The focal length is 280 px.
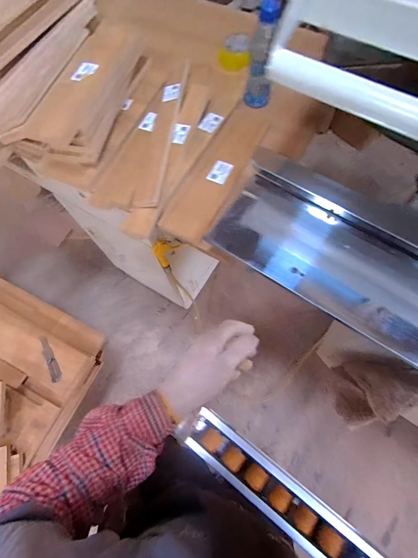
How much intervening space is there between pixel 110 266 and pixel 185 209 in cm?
91.7

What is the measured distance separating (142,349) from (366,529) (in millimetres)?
1068

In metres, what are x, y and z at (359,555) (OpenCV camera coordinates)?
(0.186, 0.342, 0.344)

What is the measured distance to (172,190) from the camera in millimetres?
607

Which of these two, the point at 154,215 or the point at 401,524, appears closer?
the point at 154,215

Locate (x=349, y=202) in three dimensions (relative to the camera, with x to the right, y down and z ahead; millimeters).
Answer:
(273, -149, 540)

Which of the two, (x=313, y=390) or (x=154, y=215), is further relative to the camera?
(x=313, y=390)

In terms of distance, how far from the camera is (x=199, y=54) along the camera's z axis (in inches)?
30.03

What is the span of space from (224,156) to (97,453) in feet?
1.967

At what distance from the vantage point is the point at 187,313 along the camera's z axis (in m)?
1.349

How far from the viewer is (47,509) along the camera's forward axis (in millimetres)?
264

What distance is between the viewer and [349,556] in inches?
13.51

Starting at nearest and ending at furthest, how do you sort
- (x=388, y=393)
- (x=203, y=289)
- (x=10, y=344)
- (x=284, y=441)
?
(x=388, y=393)
(x=10, y=344)
(x=284, y=441)
(x=203, y=289)

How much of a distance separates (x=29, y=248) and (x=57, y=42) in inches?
44.19

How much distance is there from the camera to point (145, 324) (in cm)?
133.7

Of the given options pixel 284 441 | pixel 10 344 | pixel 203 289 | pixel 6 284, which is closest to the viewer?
pixel 10 344

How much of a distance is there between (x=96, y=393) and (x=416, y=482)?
130.5cm

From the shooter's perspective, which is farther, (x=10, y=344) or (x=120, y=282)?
(x=120, y=282)

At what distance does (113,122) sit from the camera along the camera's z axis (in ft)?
2.211

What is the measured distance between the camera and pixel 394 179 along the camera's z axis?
142.6 centimetres

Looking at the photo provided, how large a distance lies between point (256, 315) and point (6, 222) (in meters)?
1.367

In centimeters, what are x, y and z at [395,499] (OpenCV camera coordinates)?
(67.3, 79.3, 100.2)

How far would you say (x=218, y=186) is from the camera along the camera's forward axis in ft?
2.035
